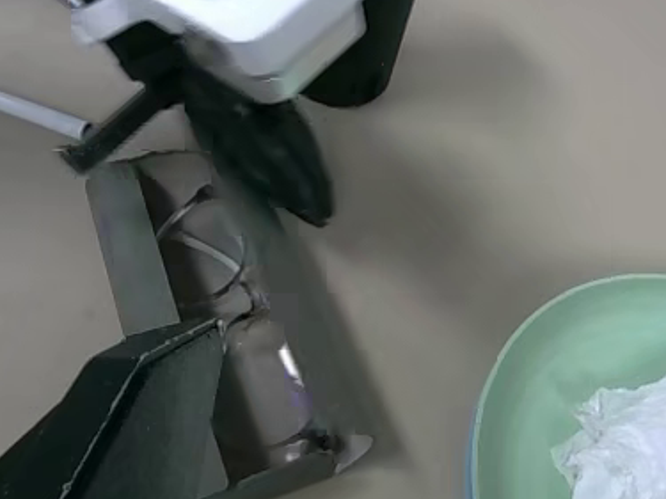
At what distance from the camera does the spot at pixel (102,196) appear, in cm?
28.9 centimetres
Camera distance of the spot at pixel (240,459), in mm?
247 millimetres
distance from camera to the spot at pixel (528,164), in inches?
14.7 inches
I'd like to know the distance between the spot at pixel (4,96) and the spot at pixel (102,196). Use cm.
9.5 centimetres
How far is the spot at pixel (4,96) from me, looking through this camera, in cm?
34.0 centimetres
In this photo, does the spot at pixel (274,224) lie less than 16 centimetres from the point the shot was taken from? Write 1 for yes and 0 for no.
0
